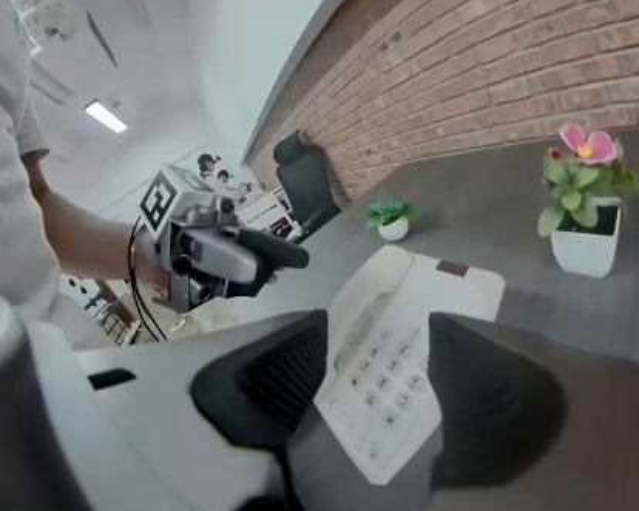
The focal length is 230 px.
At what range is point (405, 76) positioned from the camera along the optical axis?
1.918 feet

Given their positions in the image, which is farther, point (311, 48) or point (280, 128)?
point (280, 128)

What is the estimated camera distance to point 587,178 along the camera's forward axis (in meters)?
0.105

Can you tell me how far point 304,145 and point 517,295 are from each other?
1.515 metres

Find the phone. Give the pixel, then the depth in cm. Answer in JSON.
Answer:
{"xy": [394, 343], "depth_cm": 22.2}

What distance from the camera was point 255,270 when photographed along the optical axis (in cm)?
20.5

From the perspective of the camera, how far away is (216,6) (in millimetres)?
1028

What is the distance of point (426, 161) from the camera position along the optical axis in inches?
28.78

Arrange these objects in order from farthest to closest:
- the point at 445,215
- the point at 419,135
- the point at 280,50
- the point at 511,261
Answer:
the point at 280,50 → the point at 419,135 → the point at 445,215 → the point at 511,261

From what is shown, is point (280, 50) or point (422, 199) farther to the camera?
point (280, 50)

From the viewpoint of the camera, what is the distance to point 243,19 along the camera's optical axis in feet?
2.919

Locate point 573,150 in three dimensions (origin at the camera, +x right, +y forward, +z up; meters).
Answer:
(0.219, 0.114, 0.081)

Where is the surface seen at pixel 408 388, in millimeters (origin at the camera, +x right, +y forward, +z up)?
(69, 186, -117)

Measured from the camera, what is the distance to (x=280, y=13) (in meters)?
0.650

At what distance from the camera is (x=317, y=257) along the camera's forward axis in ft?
2.069

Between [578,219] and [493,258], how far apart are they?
6.01 inches

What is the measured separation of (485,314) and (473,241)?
19.1cm

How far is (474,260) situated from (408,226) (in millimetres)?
166
